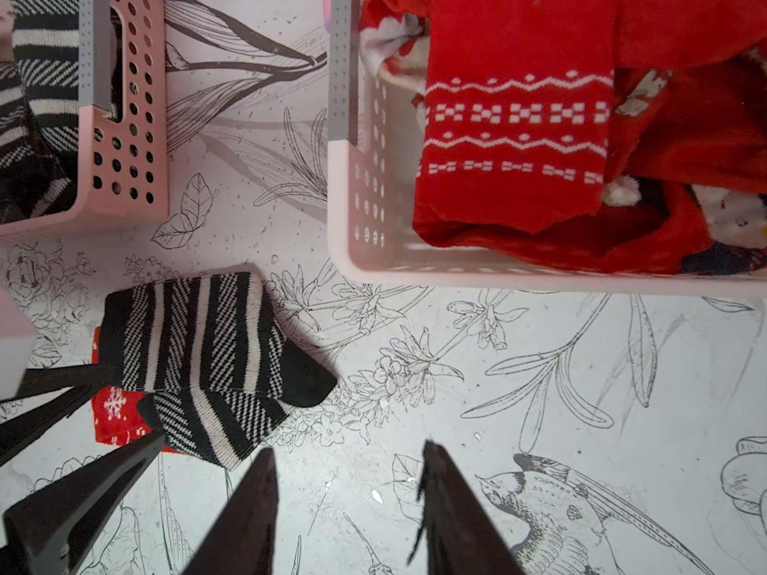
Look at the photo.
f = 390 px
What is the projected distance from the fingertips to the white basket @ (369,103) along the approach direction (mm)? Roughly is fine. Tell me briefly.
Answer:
About 170 mm along the axis.
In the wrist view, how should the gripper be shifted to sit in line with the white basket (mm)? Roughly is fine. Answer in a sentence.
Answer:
Move 9 mm right and 56 mm up.
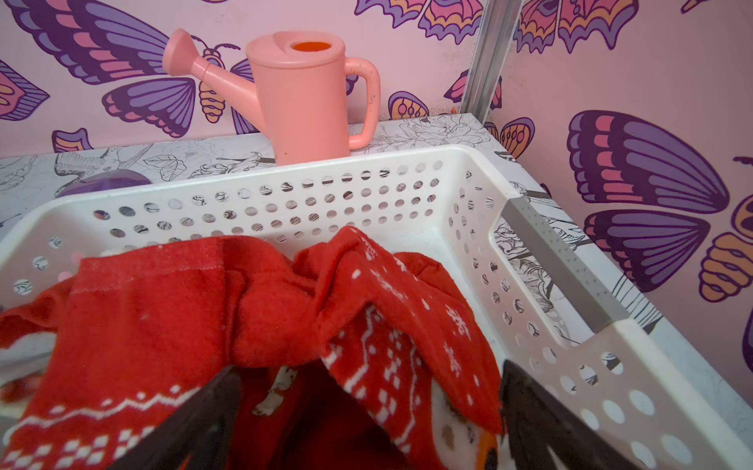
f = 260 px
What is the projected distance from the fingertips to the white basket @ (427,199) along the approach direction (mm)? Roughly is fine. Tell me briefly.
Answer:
About 160 mm along the axis.
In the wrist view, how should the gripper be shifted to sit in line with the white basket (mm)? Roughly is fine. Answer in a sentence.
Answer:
Move 50 mm right and 5 mm up.
